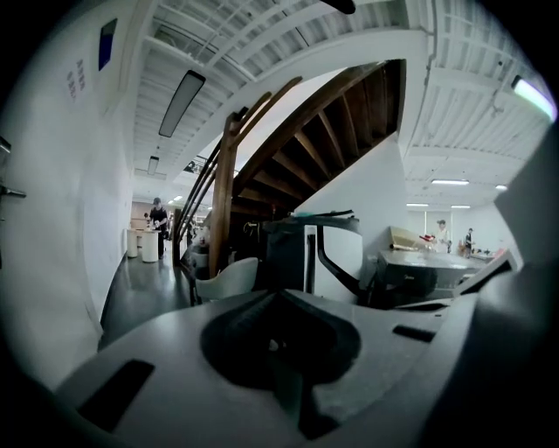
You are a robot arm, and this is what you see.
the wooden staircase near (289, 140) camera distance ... 1.06 meters
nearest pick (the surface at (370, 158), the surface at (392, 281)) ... the surface at (392, 281)
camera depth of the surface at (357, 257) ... 0.72 meters
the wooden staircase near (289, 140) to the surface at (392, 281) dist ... 1.24 meters
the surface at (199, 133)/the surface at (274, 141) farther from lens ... the surface at (199, 133)
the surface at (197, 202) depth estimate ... 1.72 meters
